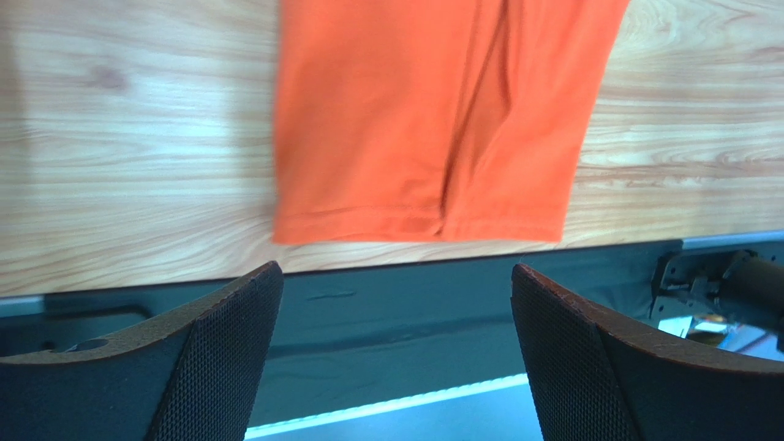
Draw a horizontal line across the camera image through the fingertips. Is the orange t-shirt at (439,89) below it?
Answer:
No.
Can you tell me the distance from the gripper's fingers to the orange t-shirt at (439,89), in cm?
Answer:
Around 14.0 cm.
